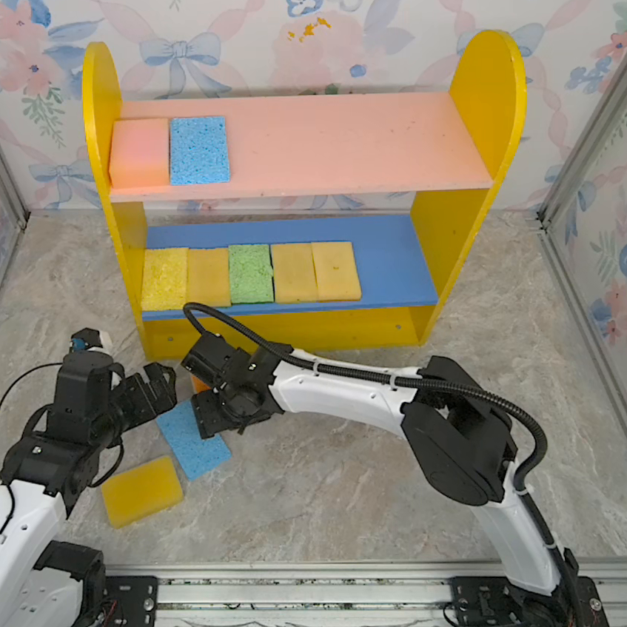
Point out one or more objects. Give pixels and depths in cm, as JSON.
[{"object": "small yellow sponge", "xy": [336, 273], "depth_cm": 92.3}, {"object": "pale yellow sponge underneath", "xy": [295, 277], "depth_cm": 91.9}, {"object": "bright yellow cellulose sponge", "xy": [164, 269], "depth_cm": 93.1}, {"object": "thick yellow sponge front", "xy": [129, 495], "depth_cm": 83.1}]
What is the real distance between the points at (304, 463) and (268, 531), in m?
0.119
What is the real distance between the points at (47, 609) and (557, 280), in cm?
106.6
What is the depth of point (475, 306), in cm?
107.9
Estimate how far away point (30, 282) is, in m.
1.118
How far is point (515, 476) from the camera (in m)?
0.560
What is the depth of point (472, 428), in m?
0.562
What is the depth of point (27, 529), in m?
0.507
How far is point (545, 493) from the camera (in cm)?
85.5
